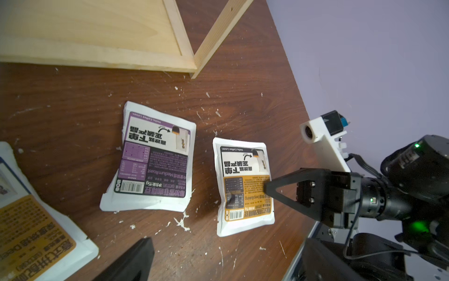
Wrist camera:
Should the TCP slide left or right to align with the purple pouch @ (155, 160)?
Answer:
left
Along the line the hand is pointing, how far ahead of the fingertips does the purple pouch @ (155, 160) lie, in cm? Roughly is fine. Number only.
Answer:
10
